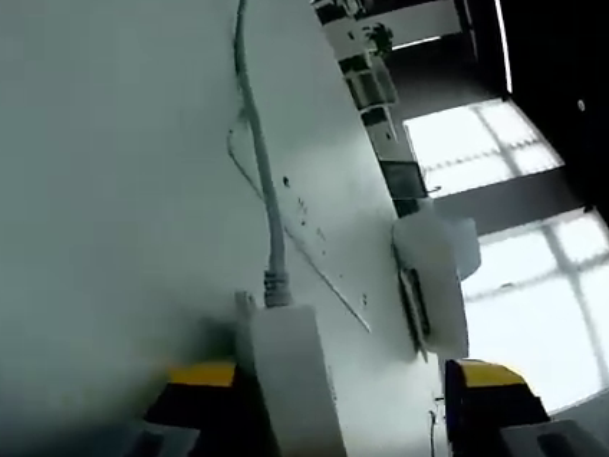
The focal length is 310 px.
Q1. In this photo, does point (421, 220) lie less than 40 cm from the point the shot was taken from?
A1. no

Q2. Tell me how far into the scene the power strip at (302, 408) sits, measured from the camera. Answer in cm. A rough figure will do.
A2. 9 cm.

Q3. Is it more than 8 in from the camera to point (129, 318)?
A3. no

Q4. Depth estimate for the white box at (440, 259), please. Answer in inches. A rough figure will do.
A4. The camera is 28 in from the white box at (440, 259).

